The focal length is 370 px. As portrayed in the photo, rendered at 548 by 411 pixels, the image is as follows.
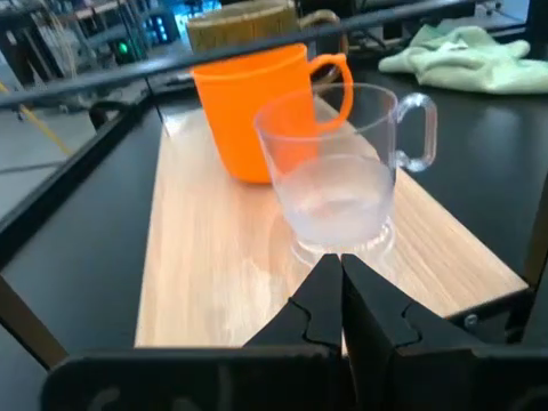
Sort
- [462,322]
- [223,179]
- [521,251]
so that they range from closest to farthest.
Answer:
[462,322], [521,251], [223,179]

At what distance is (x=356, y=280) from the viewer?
0.276 feet

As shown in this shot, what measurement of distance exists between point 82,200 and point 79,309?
7.23 inches

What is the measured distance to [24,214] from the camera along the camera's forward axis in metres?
0.419

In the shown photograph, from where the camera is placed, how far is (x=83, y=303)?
0.289 m

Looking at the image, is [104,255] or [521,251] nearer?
[521,251]

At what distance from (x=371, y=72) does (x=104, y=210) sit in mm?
470

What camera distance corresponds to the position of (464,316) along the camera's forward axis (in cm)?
18.7

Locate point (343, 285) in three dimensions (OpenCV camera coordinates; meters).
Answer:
(0.016, 0.018, 0.083)

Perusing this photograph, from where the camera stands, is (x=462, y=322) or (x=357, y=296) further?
(x=462, y=322)

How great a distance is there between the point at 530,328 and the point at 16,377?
0.313 meters

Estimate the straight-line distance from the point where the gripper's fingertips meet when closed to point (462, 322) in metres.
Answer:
0.121

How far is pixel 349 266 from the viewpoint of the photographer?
93 millimetres

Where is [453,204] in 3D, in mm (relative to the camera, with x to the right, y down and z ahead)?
(150, -1, 295)

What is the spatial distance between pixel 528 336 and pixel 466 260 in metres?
0.051

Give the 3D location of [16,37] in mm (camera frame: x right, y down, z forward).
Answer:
(-2464, -1620, 3776)

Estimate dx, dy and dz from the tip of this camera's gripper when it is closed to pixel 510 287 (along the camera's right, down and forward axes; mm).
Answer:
(109, 24, 81)

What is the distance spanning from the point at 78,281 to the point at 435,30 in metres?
0.658

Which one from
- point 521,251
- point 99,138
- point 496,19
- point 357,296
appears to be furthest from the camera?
point 496,19

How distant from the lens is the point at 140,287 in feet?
0.955

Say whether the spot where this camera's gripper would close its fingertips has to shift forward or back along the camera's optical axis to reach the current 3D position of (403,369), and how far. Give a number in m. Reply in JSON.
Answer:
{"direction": "back", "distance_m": 0.054}

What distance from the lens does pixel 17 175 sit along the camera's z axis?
291.6 centimetres

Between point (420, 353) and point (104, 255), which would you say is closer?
point (420, 353)

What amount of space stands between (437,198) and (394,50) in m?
0.454

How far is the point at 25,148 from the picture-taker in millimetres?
3318

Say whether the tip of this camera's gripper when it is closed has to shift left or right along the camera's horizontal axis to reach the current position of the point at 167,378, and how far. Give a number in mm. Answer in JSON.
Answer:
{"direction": "left", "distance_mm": 30}

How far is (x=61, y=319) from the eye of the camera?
0.920 feet
